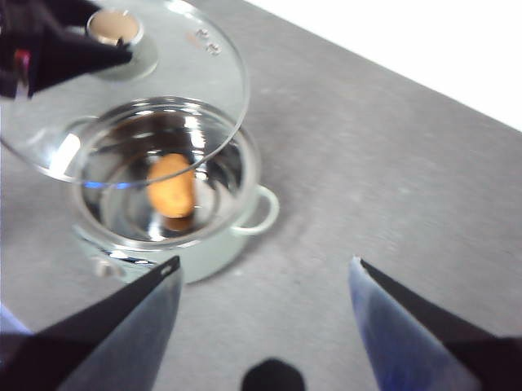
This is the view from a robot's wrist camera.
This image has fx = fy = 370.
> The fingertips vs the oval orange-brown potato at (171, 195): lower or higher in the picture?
Lower
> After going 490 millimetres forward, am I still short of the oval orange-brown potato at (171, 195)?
No
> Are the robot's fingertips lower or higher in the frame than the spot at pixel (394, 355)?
Higher
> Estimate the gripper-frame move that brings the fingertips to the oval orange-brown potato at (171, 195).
124 millimetres to the left; 103 millimetres down; 331 millimetres forward
